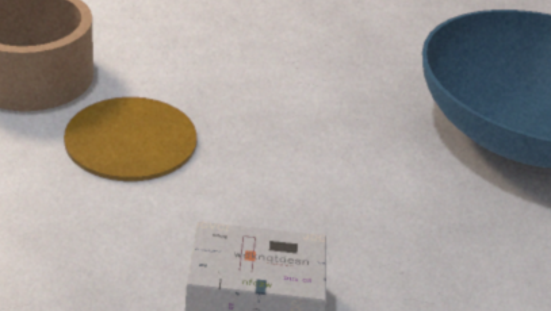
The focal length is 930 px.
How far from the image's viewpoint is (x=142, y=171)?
584mm

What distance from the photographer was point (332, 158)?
619 mm

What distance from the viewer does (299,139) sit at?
0.633 meters

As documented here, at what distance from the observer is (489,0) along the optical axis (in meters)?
0.818

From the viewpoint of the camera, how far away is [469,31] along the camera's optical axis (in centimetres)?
69.7

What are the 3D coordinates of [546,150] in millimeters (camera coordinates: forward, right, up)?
(580, 165, 3)

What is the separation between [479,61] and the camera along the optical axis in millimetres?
702

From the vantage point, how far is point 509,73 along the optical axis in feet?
2.313

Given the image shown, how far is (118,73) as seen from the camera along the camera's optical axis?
2.216 feet

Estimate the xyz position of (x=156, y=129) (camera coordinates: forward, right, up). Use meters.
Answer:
(0.620, -0.080, 0.018)

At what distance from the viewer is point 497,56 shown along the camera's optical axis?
0.707 metres
